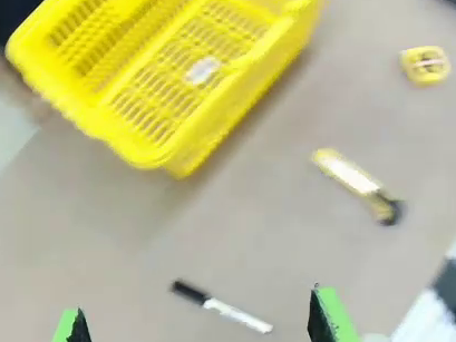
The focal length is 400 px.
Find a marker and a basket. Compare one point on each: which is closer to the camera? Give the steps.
Marker: pixel (181, 287), depth: about 50.5 cm
Basket: pixel (161, 40), depth: about 60.5 cm
Comparison: 50.5 < 60.5
Closer to the camera: marker
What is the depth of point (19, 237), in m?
0.57
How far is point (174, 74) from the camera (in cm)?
59.1
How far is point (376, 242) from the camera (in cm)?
47.4
